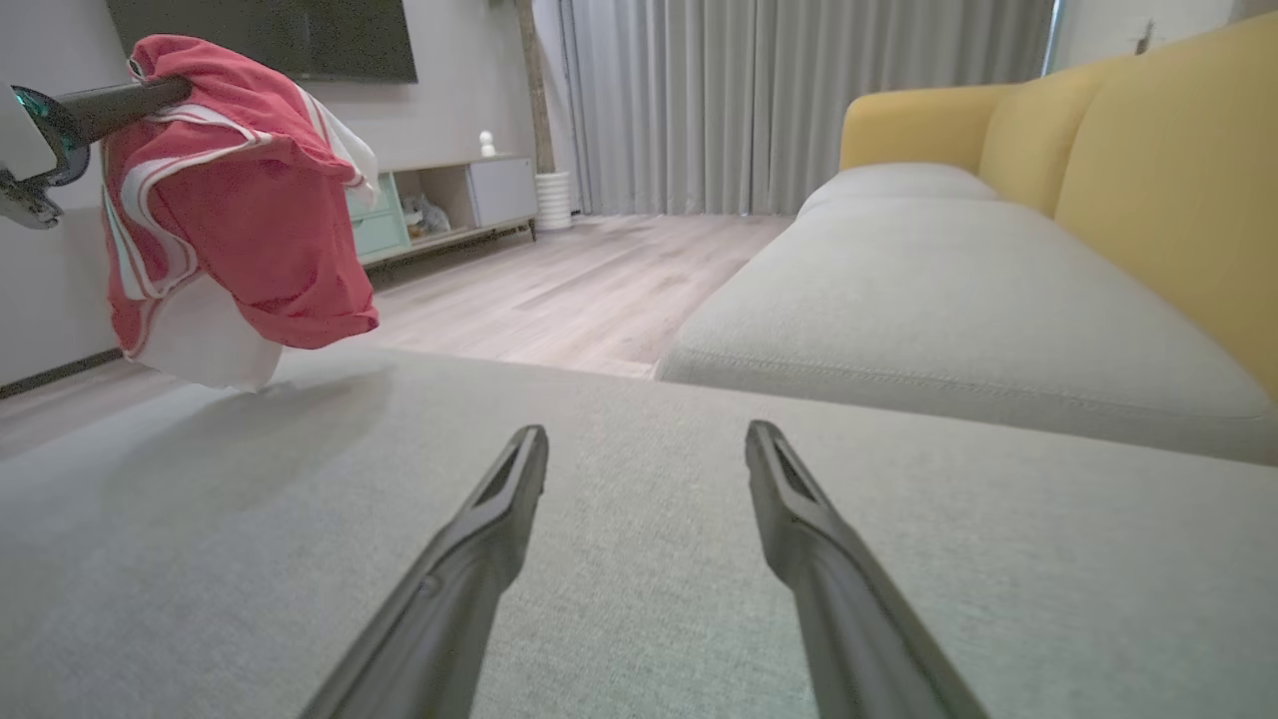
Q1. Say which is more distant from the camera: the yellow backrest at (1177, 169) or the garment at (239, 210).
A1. The yellow backrest.

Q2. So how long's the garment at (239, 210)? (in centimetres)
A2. 22.8 centimetres.

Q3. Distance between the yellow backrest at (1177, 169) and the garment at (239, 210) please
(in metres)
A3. 1.068 metres.

